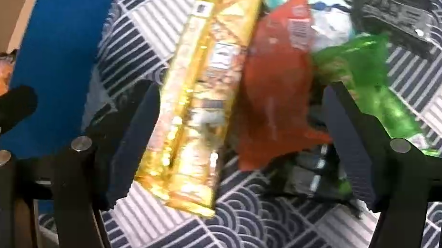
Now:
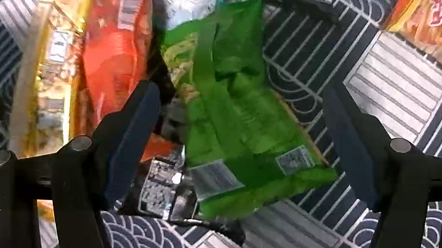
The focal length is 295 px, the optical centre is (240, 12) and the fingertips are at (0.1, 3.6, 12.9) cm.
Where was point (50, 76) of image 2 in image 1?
[210, 80]
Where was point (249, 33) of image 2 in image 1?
[382, 59]
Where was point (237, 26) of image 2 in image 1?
[370, 54]
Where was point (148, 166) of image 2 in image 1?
[296, 155]
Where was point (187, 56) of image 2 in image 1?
[344, 72]
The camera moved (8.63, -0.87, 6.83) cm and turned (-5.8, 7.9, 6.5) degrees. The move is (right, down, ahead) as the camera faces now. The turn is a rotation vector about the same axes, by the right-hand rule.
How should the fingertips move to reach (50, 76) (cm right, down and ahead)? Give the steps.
Match in image 1: (210, 80)
Lens distortion: too large to triangulate
Estimated depth ≈ 18.2 cm
Right of the camera ≈ -14.1 cm
Down from the camera ≈ 4.7 cm
Offset = (right, down, depth) - fingertips = (-14.1, 4.7, 18.2) - (0.1, 3.6, 12.9) = (-14.2, 1.1, 5.3) cm
Is that point where the fingertips would close? no
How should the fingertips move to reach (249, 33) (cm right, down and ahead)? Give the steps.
Match in image 1: (382, 59)
Lens distortion: too large to triangulate
Estimated depth ≈ 17.7 cm
Right of the camera = (x - centre x) × depth / focal length = (249 - 240) × 17.7 / 295 = 0.5 cm
Down from the camera = (y - centre y) × depth / focal length = (33 - 12) × 17.7 / 295 = 1.3 cm
Offset = (right, down, depth) - fingertips = (0.5, 1.3, 17.7) - (0.1, 3.6, 12.9) = (0.4, -2.3, 4.8) cm
Is that point where the fingertips would close? no
